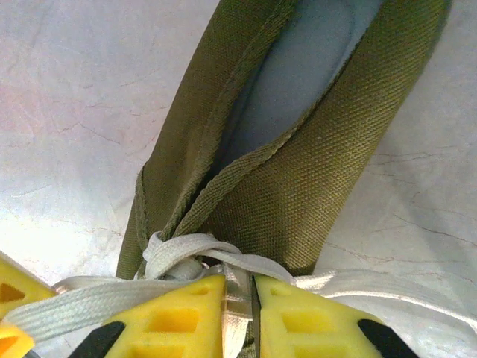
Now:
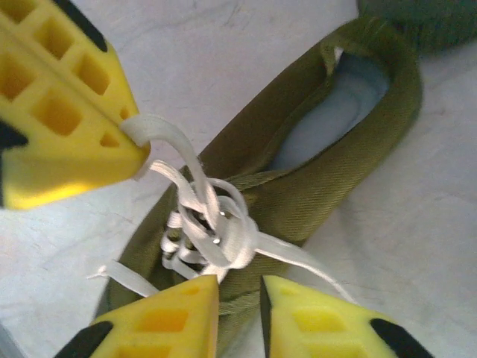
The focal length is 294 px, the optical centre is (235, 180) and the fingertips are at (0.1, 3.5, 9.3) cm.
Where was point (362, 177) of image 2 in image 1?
[383, 125]
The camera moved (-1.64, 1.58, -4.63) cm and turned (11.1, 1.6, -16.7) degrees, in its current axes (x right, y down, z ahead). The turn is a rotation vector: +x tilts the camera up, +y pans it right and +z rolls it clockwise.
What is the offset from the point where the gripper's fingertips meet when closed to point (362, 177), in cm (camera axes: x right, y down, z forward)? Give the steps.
In image 1: (383, 125)
Lens distortion: small
Corrected for the turn = (383, 125) rotated by (-11.1, -1.6, 16.7) degrees = (374, 225)
Shift in y = 225 − 177 = 48 px
Pixels from centre = 225 − 180 = 45 px
Depth = (focal length × move down − pixels from centre × move ahead) / shift = (294 × 1.58 − 45 × (-4.63)) / 48 = (464.52 − (-208.35)) / 48 = 672.87 / 48 = 14.0 cm
Right of the camera = (x − centre x) × depth / focal length = (362 − 235) × 14.0 / 294 = 6.0 cm
Down from the camera = (y − centre y) × depth / focal length = (177 − 180) × 14.0 / 294 = -0.1 cm
From the fingertips = (right, down, depth) − fingertips = (6.0, -0.1, 14.0) − (0.1, 3.5, 9.3) = (5.9, -3.6, 4.7) cm
Would the fingertips close on that exact spot? no
